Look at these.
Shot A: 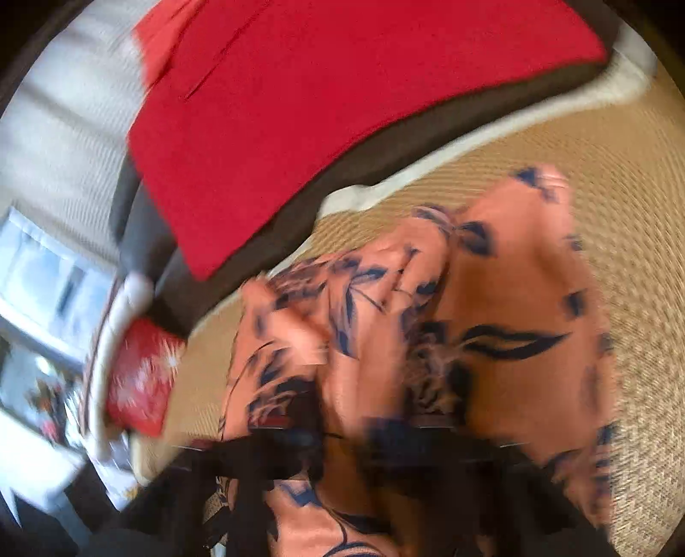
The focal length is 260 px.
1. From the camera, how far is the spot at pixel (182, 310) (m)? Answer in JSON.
{"result_m": 0.607}
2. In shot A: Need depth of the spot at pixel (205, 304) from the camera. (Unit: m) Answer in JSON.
{"result_m": 0.569}
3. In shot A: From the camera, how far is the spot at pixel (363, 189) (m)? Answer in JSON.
{"result_m": 0.324}
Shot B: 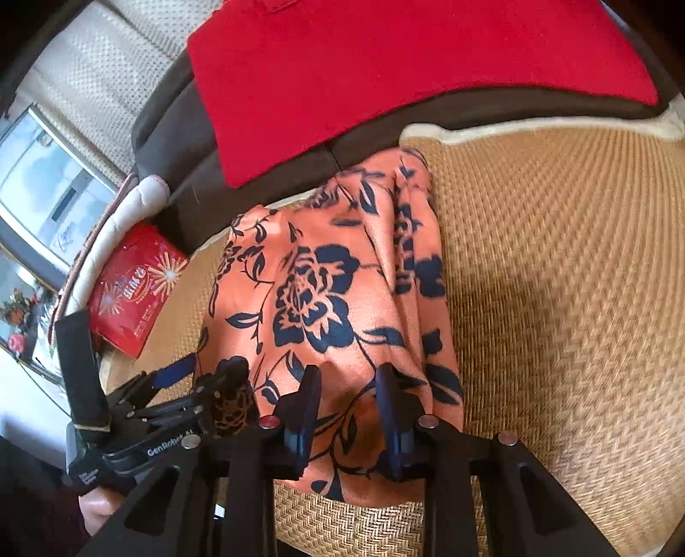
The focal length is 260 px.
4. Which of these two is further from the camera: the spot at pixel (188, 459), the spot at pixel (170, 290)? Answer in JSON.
{"result": "spot at pixel (170, 290)"}
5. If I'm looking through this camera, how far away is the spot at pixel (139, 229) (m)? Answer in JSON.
{"result_m": 0.495}
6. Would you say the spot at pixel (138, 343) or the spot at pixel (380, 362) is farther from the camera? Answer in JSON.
{"result": "spot at pixel (138, 343)"}
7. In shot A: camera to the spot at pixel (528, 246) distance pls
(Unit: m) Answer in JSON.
{"result_m": 0.122}
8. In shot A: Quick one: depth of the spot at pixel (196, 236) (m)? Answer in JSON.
{"result_m": 0.459}
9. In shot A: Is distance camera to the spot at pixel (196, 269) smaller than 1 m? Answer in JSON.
{"result": true}
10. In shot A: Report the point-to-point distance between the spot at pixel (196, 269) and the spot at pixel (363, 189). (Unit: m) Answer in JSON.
{"result_m": 0.401}
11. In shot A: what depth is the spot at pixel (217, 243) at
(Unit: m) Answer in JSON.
{"result_m": 0.454}
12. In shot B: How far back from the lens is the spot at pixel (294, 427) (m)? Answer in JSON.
{"result_m": 0.075}
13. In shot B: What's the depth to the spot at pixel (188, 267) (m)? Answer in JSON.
{"result_m": 0.560}
